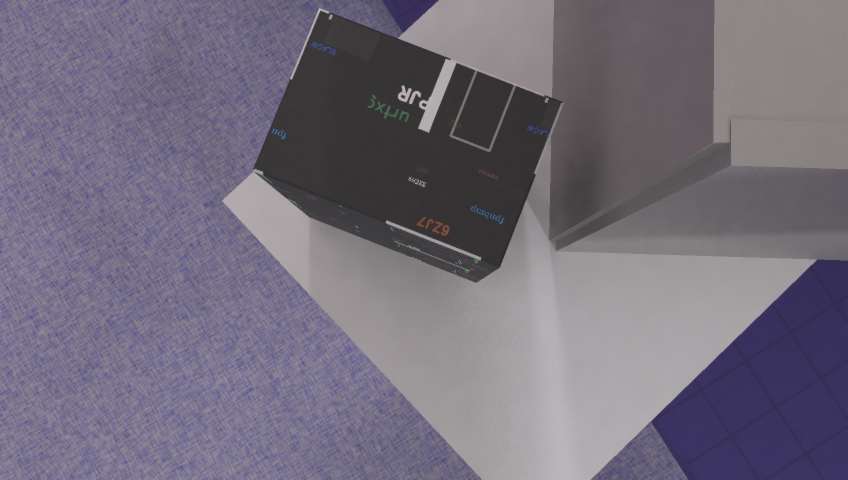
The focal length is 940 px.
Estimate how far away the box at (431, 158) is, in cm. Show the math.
Physical size ≈ 8.7 cm
Edge pixels: (282, 100), (527, 195)
Size in the image = √((527 − 282)² + (195 − 100)²) = 263 px
Depth = focal length × physical size ÷ size in the image = 940 × 8.7 ÷ 263 = 31.1 cm
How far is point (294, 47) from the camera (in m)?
1.227
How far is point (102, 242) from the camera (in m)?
1.208
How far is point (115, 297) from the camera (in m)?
1.202
